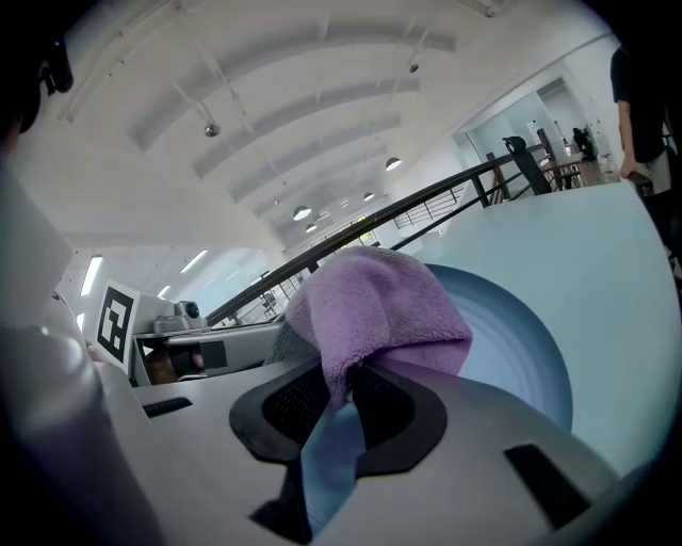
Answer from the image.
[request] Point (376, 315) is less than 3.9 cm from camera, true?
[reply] no
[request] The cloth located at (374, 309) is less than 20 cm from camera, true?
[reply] yes
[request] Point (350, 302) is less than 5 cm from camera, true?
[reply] no
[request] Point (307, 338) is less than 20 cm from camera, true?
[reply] yes
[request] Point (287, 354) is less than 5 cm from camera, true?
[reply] no
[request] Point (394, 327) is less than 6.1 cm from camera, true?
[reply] no
